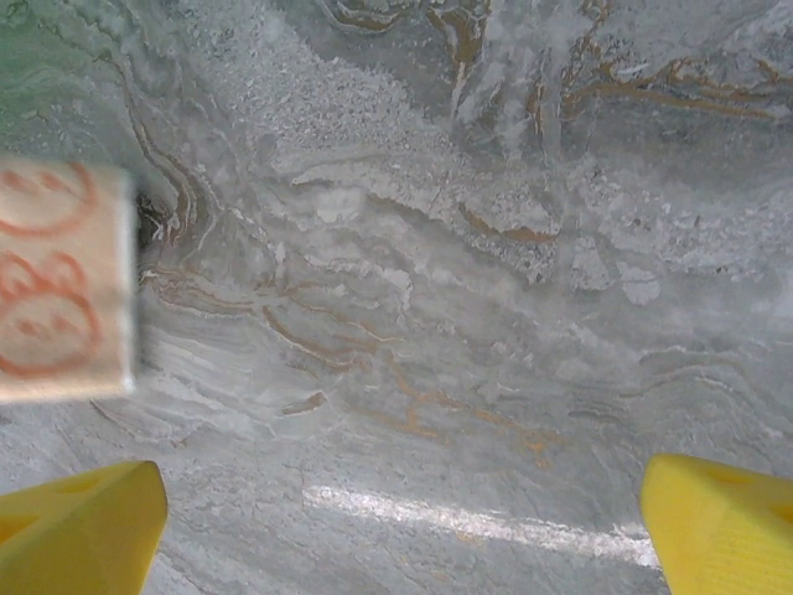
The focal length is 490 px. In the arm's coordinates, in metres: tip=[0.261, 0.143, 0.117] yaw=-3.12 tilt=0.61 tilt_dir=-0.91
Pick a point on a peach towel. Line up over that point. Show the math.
Peach towel: at (62, 285)
Going straight down, the gripper lands at: (505, 396)
Offset right in the picture ≈ -0.212 m
Offset up in the picture ≈ 0.052 m
Picture right, in the arm's axes = (cos(yaw), sin(yaw)) = (cos(-3.12), sin(-3.12)) = (-1.000, -0.022)
Picture up, in the arm's axes = (-sin(yaw), cos(yaw)) = (0.022, -1.000)
Move = offset right · picture right + offset up · picture up = -0.212 · (-1.000, -0.022) + 0.052 · (0.022, -1.000) = (0.213, -0.047) m
New position = tip + move = (0.261, 0.143) + (0.213, -0.047) = (0.474, 0.096) m
Length of the move = √(0.213² + (-0.047)²) = 0.218 m
Lined up before the move (within 0.02 m)? 0.218 ≥ 0.02, so no
